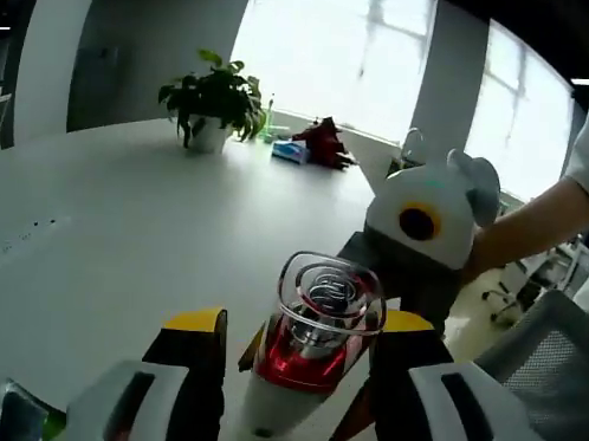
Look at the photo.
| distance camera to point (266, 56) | 2.0 m |
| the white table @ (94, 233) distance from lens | 0.3 m |
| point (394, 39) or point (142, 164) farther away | point (394, 39) |
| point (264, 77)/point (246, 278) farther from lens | point (264, 77) |
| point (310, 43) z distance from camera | 1.9 m |
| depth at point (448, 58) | 1.7 m |
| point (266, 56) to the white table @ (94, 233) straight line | 2.3 m |
